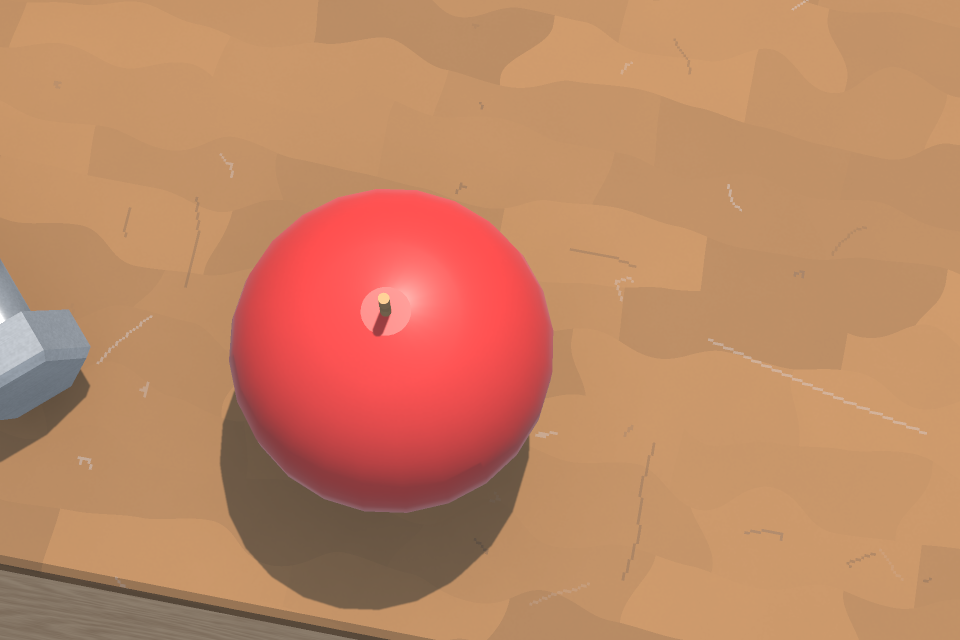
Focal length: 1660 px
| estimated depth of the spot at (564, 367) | 43 centimeters |
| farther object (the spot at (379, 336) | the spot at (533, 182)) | the spot at (533, 182) |
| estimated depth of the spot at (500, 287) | 37 centimeters |
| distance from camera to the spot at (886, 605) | 42 centimeters |
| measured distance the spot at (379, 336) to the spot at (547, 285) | 9 centimeters |
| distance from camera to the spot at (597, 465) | 42 centimeters |
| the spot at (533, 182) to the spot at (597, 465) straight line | 8 centimeters |
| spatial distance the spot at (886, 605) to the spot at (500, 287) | 13 centimeters |
